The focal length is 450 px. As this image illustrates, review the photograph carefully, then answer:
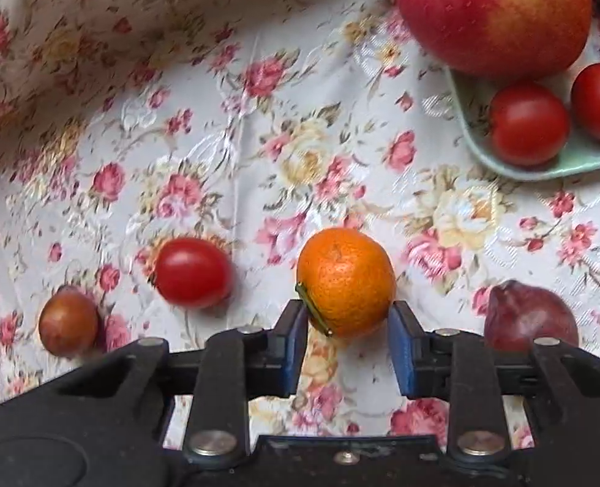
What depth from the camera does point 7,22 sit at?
7.49 inches

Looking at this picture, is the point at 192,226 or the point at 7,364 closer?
the point at 192,226

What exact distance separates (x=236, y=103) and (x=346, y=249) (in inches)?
4.63

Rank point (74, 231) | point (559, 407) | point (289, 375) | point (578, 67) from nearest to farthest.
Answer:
point (559, 407) → point (289, 375) → point (578, 67) → point (74, 231)

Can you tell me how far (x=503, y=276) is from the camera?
0.545 ft

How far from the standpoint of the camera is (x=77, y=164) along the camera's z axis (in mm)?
254

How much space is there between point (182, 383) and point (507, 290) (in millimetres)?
114

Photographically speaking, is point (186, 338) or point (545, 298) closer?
point (545, 298)

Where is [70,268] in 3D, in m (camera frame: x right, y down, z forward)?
(-0.136, 0.017, 0.245)

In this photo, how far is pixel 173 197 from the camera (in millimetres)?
224

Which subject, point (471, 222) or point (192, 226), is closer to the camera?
point (471, 222)

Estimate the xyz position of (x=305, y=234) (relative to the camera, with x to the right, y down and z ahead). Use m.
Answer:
(0.003, -0.004, 0.197)

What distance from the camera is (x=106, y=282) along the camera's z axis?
0.23 meters

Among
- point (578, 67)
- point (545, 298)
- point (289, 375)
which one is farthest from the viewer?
point (578, 67)

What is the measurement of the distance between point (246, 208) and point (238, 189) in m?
0.01

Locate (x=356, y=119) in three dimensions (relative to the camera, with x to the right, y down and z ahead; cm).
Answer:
(2.5, -5.5, 19.7)

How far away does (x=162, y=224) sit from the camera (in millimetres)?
223

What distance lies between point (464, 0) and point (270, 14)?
12.8cm

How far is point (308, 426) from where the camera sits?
0.607 feet

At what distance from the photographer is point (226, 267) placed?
194 mm

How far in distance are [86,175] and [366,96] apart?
0.17 m

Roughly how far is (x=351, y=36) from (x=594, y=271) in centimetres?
15.1

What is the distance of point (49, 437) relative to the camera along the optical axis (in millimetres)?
55
